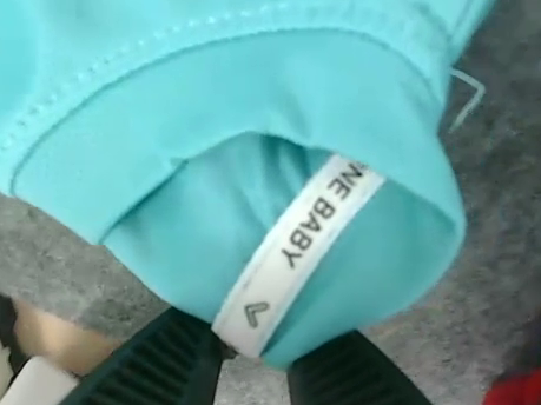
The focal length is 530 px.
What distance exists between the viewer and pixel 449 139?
5.48 inches

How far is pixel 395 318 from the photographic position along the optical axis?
0.549ft

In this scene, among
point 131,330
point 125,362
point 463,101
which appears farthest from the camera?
point 131,330

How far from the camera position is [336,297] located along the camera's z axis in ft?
0.348

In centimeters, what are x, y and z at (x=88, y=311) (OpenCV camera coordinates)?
(-5.9, 3.6, 17.6)

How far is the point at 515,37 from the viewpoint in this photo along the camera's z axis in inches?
4.97

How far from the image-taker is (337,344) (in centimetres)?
10.8

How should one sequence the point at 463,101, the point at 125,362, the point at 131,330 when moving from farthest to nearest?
the point at 131,330 > the point at 463,101 > the point at 125,362

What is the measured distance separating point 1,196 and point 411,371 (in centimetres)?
14.0

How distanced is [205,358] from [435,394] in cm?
10.9

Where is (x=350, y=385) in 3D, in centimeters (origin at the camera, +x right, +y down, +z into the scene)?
(1.5, 3.3, 9.6)

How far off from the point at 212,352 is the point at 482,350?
10.2 centimetres

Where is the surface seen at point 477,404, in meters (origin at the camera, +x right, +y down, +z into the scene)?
(0.072, 0.070, 0.180)

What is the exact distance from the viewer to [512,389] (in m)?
0.156

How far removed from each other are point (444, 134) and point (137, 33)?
8.0cm

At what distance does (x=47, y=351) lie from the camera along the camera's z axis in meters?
0.192

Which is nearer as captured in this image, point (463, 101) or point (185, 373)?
point (185, 373)

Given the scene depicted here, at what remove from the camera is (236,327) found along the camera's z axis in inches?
4.31

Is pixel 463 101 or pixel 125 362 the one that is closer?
pixel 125 362

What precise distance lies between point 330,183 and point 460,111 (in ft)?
0.176

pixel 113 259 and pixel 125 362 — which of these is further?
pixel 113 259

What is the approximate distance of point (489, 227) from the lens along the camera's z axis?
150 mm
